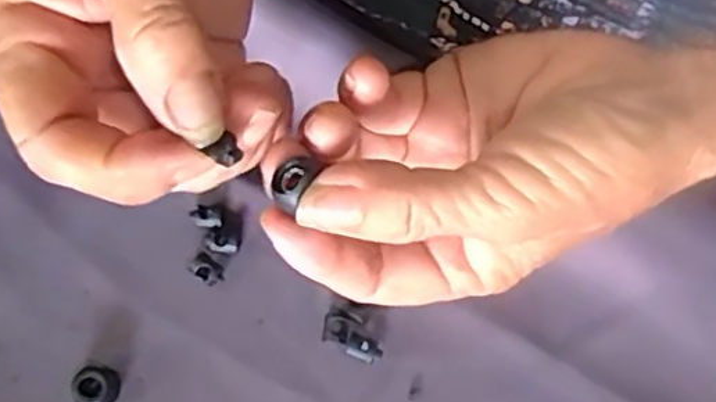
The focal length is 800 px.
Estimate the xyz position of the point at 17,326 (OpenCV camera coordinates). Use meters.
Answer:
(-0.122, 0.045, 0.288)

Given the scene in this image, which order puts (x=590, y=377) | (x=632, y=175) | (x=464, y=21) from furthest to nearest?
(x=590, y=377) > (x=464, y=21) > (x=632, y=175)

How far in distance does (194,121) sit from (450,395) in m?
0.139

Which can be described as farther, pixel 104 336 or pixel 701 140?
pixel 104 336

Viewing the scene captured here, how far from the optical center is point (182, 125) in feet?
0.657

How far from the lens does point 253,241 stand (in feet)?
0.959

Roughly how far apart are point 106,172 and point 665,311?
0.193m

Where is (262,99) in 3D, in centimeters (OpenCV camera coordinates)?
(-2.5, -2.7, 21.1)

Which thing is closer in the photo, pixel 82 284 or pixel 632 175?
pixel 632 175

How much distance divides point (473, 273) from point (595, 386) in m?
0.075

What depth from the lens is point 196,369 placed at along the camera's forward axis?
11.18 inches

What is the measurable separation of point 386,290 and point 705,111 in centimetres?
10.2

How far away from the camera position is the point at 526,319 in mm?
284

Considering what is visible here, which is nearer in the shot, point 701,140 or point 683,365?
point 701,140

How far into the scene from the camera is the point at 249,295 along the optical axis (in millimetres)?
290

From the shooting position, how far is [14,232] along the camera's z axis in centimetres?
29.3

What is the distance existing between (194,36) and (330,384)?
5.44 inches

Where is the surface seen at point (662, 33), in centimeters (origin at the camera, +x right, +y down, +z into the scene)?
(8.4, -4.6, 22.2)

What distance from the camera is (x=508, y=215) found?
0.206m

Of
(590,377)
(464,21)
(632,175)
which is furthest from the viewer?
(590,377)

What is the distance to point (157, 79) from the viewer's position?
197mm

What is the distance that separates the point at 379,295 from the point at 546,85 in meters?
0.079

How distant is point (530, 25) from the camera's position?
9.31 inches
